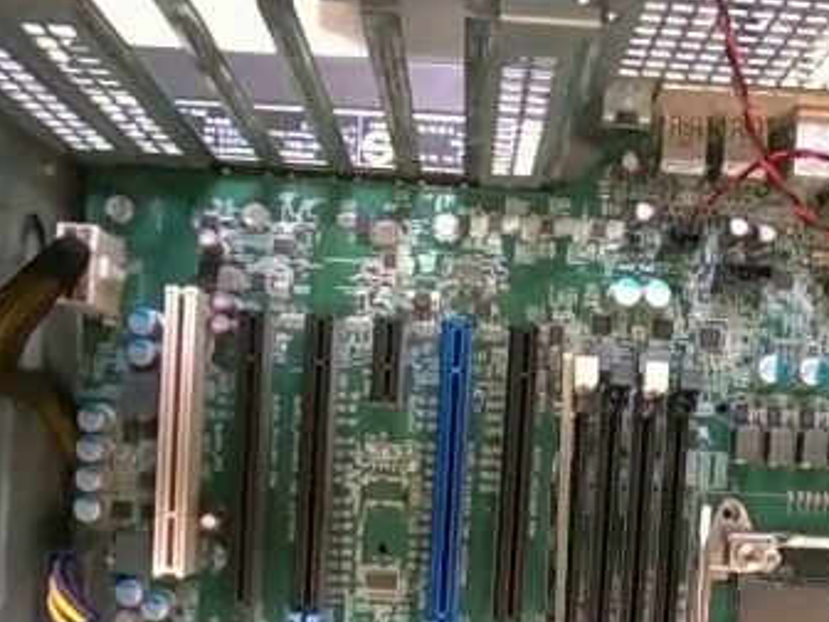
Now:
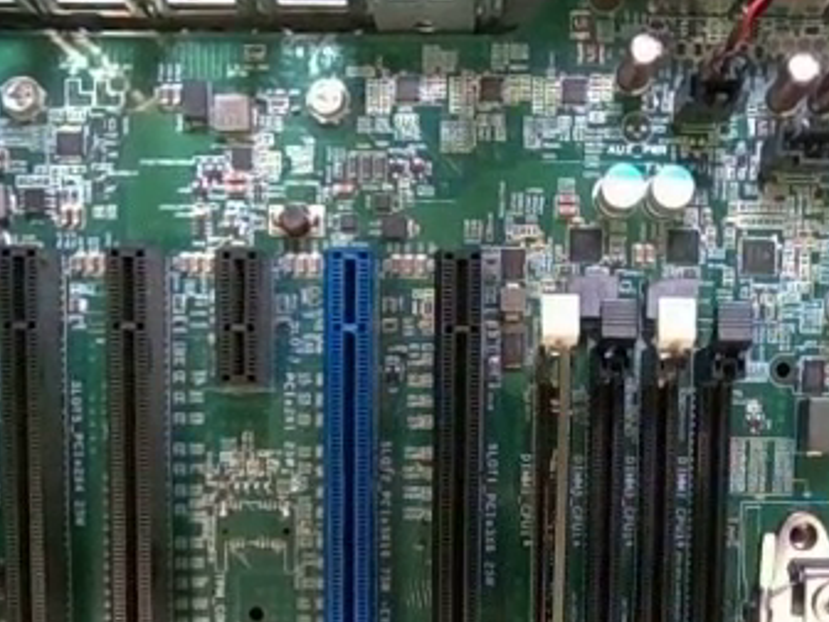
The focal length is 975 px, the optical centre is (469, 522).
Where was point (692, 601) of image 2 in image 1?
[659, 552]
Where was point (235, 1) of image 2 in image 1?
[393, 163]
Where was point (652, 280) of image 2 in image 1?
[642, 349]
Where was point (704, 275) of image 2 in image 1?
[675, 347]
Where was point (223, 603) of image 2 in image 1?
[361, 540]
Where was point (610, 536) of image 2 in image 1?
[609, 509]
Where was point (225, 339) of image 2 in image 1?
[378, 373]
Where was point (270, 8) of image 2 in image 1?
[415, 169]
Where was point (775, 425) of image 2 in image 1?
[716, 443]
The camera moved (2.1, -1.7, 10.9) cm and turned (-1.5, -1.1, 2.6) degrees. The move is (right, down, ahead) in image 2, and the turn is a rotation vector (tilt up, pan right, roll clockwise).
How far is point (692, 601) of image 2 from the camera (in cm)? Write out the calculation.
In image 1: (659, 552)
Lens distortion: small
With the camera's turn undone = (659, 552) rotated by (1.5, 1.1, -2.6) degrees = (679, 517)
Disparity in y = 517 - 601 = -84 px
Pixels from centre = 517 - 522 = -5 px
Depth = (focal length * move down - pixels from centre * move ahead) / disparity = (975 * (-1.7) - (-5) * 10.9) / (-84) = (-1657.5 - (-54.5)) / (-84) = -1603 / (-84) = 19.1 cm
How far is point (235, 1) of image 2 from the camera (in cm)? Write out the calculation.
In image 1: (393, 163)
Lens distortion: small
With the camera's turn undone = (393, 163) rotated by (1.5, 1.1, -2.6) degrees = (394, 138)
Disparity in x = 394 - 235 = 159 px
Pixels from centre = 394 - 469 = -75 px
Depth = (focal length * move right - pixels from centre * move ahead) / disparity = (975 * 2.1 - (-75) * 10.9) / 159 = (2047.5 - (-817.5)) / 159 = 2865 / 159 = 18.0 cm
